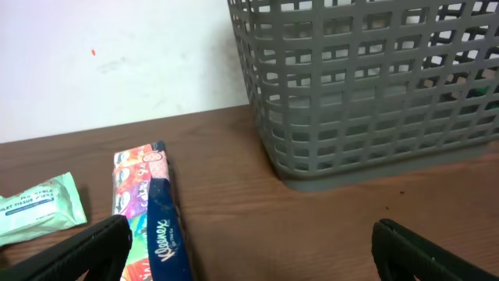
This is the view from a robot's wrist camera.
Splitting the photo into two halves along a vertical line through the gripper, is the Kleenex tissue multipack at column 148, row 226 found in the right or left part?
left
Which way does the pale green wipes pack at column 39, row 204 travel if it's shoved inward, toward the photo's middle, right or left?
right
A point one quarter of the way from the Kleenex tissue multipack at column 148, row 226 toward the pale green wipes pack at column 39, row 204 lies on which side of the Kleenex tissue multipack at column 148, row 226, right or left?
left
